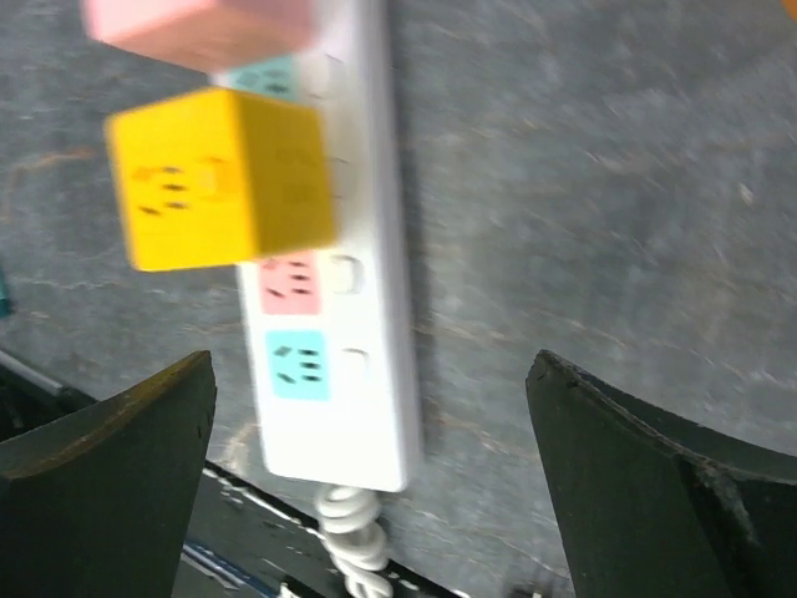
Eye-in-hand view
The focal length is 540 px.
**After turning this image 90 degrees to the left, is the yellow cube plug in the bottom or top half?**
bottom

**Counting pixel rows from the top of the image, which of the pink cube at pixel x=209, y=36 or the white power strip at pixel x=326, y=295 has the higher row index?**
the white power strip

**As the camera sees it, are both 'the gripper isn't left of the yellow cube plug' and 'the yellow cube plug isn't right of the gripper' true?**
yes

